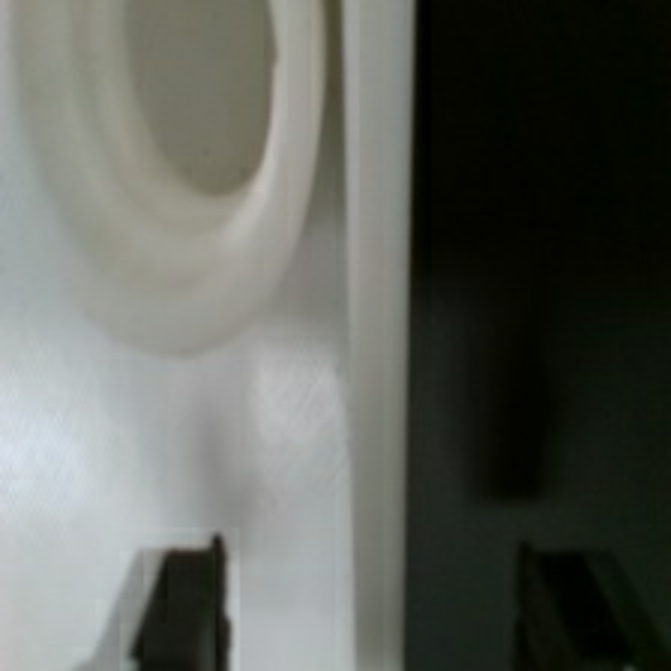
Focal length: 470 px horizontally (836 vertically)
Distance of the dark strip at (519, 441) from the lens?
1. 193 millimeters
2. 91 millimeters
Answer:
2
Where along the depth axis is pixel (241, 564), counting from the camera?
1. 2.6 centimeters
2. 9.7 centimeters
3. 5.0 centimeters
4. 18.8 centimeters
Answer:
2
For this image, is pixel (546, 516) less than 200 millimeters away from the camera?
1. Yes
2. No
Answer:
1
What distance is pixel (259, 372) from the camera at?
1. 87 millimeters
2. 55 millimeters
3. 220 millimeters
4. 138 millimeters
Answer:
1
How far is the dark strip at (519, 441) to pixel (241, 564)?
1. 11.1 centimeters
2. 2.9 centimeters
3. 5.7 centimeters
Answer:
3
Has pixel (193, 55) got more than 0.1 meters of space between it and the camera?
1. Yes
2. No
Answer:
2
